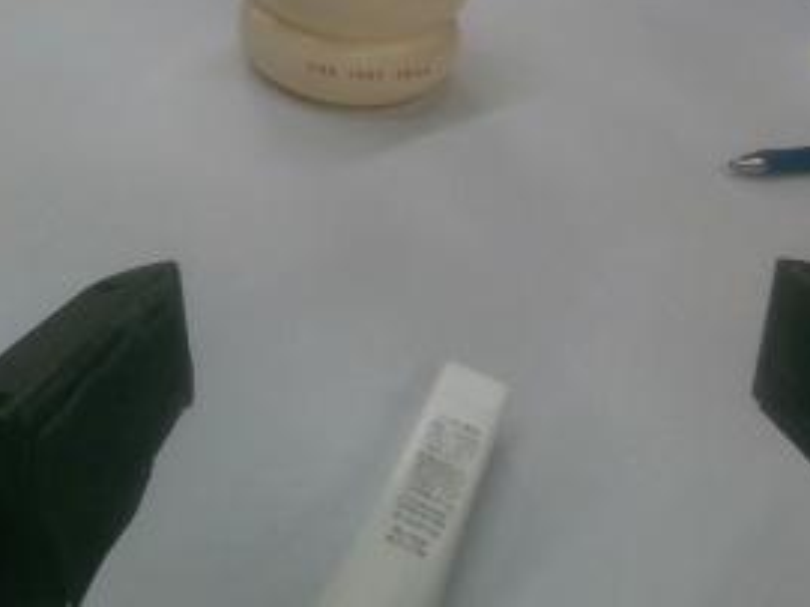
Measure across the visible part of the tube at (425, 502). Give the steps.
Real span: about 2.0 cm
Opposite edges: (387, 482), (464, 523)
Span in the image = sqrt((464 - 387)^2 + (523 - 482)^2) = 87 px
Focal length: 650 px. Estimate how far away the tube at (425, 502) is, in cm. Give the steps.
Distance = focal length * real span / span in the image = 650 * 2.0 / 87 = 14.9 cm
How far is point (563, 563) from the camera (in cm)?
15.7
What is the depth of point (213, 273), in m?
0.21
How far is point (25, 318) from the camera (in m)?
0.19
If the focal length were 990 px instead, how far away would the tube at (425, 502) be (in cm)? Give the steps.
Distance = focal length * real span / span in the image = 990 * 2.0 / 87 = 22.8 cm
